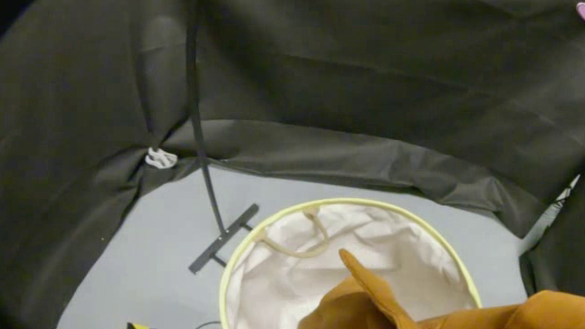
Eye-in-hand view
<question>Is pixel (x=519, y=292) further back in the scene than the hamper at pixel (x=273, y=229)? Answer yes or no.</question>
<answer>yes</answer>
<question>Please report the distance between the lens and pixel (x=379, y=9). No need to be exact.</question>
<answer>around 615mm</answer>
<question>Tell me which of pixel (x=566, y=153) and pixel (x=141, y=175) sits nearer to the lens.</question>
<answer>pixel (x=566, y=153)</answer>
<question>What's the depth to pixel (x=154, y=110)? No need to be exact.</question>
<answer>around 867mm</answer>
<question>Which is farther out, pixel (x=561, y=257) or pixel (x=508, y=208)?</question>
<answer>pixel (x=508, y=208)</answer>
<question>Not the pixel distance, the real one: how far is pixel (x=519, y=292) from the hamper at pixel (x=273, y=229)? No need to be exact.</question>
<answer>around 1029mm</answer>
